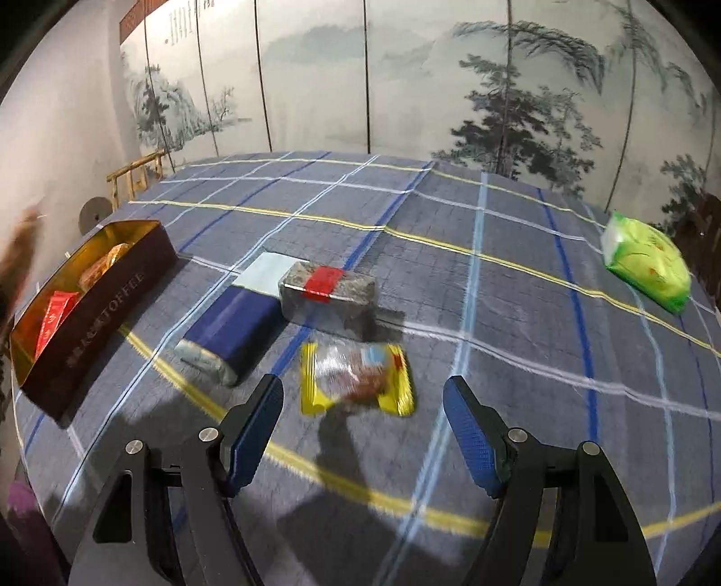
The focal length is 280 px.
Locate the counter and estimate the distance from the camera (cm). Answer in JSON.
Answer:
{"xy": [518, 316], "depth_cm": 18.7}

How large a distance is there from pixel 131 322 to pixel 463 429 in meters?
0.276

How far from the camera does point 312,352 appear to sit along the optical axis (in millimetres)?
146

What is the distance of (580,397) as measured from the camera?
133 millimetres

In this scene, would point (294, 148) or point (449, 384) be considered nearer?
point (449, 384)

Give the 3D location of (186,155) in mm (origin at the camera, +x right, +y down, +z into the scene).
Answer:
(-1158, -985, 1366)

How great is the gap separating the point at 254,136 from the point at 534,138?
1.216m

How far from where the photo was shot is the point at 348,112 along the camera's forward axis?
0.882 metres

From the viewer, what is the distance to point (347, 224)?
284 millimetres

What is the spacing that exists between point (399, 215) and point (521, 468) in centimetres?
27.9

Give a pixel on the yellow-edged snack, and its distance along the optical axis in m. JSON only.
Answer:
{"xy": [356, 377], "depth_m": 0.135}

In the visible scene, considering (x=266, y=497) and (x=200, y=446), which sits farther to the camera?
(x=266, y=497)

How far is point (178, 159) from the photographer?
55.13 inches

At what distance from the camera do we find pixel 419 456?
12.4cm

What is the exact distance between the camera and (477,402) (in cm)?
9.0

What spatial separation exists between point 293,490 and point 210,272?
20.8 cm

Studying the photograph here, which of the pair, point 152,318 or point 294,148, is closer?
point 152,318

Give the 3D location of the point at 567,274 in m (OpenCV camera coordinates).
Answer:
(0.205, -0.030, 0.221)

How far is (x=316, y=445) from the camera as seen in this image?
5.12 inches
